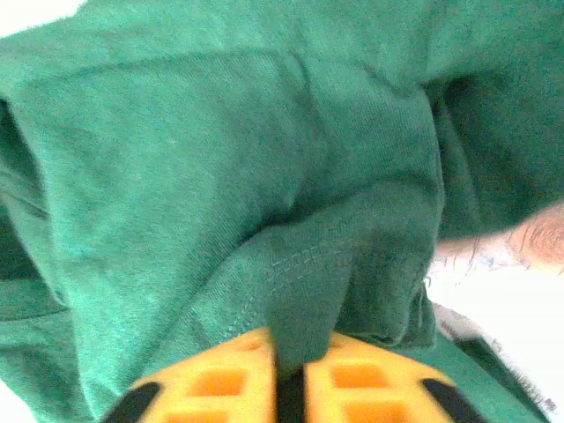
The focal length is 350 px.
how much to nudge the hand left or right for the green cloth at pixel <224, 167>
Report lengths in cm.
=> 1.9cm to the left
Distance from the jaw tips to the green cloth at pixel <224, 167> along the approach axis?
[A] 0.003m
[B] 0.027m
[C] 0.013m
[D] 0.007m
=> B
